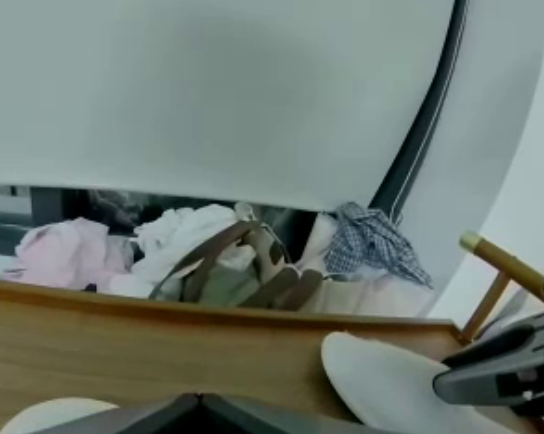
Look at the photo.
depth from camera for the point at (54, 277) Answer: Roughly 43.5cm
depth from camera for the point at (26, 331) Answer: Roughly 14.5cm
depth from camera for the point at (15, 216) Answer: Roughly 61.5cm
depth from camera for the point at (335, 227) Answer: Roughly 75.3cm
